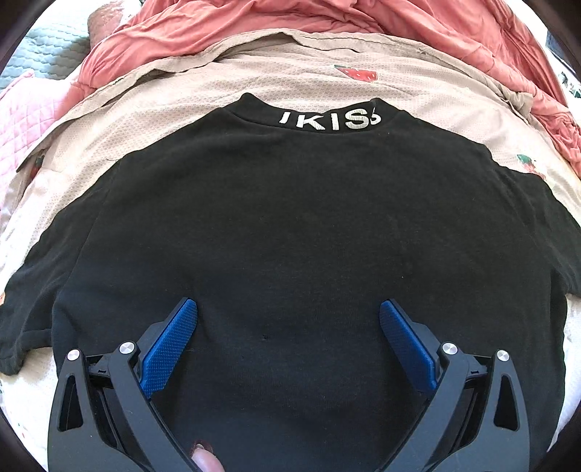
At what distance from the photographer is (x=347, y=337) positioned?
91 mm

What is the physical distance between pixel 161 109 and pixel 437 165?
27.2 cm

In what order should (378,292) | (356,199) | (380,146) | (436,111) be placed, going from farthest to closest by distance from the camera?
1. (436,111)
2. (380,146)
3. (356,199)
4. (378,292)

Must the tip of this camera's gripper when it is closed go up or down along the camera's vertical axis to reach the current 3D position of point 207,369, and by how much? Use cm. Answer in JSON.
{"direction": "down", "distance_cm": 2.5}

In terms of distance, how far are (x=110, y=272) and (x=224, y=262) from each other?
8.2cm

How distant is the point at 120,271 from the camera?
0.108 metres

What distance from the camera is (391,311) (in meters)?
0.088

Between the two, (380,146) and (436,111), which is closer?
(380,146)

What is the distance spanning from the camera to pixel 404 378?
0.079 m

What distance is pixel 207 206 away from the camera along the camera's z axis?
0.417ft

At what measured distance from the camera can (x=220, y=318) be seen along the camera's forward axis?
0.096 m

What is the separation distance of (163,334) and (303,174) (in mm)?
117

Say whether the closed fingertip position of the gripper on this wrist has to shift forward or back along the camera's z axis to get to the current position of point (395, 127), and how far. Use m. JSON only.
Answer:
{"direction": "forward", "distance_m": 0.031}

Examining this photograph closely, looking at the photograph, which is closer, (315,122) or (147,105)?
(315,122)

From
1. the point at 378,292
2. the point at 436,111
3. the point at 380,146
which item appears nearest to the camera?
the point at 378,292

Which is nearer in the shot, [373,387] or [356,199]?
[373,387]

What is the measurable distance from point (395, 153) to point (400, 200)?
0.046 meters

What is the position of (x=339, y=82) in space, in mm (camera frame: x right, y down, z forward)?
(56, -173, 198)

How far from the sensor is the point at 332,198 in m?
0.127

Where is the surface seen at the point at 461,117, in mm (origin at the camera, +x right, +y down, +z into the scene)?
(223, -156, 190)

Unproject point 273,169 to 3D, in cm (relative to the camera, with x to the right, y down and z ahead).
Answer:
(-1.0, -4.4, 13.9)

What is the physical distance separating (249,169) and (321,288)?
0.088 metres

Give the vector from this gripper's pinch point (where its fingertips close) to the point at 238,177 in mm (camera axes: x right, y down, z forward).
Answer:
(-32, -74, 6)

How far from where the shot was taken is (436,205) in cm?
12.4

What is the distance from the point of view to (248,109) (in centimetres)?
16.6

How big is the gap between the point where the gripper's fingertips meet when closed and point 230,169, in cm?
9.0
